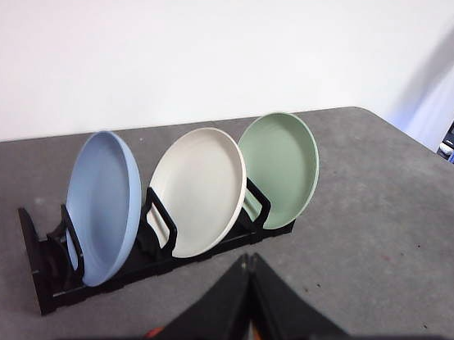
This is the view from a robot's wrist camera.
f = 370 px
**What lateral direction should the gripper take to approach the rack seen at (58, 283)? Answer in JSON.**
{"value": "left"}

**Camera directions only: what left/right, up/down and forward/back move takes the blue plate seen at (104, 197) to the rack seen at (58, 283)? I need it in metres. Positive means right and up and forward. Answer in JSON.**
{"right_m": -0.045, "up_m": -0.110, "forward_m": -0.036}

